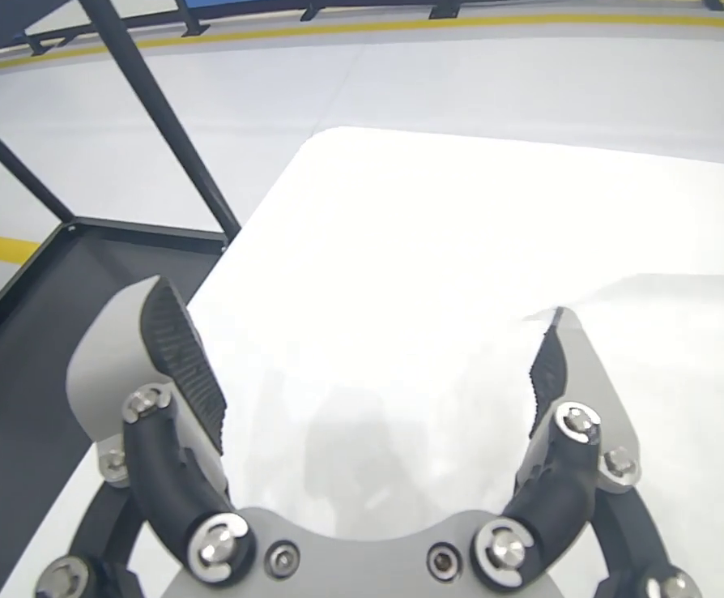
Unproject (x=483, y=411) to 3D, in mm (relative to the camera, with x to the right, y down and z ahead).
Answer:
(56, 52, 181)

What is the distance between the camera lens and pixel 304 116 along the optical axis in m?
1.471

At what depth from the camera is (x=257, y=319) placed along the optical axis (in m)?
0.232

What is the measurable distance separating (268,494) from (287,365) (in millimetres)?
64

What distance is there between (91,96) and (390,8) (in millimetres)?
1596

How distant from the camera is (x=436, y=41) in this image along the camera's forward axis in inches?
64.63

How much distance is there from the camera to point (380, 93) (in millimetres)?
1470

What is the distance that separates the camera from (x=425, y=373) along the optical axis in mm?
196

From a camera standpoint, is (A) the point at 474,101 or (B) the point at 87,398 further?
(A) the point at 474,101

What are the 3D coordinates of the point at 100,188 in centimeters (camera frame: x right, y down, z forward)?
(-98.6, -41.7, 141.2)

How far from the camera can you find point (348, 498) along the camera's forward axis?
16.9 centimetres

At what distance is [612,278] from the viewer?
0.206 meters

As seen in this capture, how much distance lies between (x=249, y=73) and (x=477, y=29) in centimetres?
104.7

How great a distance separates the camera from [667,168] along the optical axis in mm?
242

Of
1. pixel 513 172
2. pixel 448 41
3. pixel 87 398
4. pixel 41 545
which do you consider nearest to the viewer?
pixel 87 398

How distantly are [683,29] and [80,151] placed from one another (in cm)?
255.5

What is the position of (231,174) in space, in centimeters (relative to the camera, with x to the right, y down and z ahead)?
(-45.8, -43.7, 133.6)

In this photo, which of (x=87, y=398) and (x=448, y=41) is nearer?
(x=87, y=398)

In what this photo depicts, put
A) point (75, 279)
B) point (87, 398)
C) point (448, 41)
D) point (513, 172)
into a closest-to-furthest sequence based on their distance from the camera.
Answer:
point (87, 398), point (513, 172), point (75, 279), point (448, 41)

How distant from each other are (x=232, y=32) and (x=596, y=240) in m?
2.494

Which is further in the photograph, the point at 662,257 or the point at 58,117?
the point at 58,117

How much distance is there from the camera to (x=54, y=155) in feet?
5.285

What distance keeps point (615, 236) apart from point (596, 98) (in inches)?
54.08
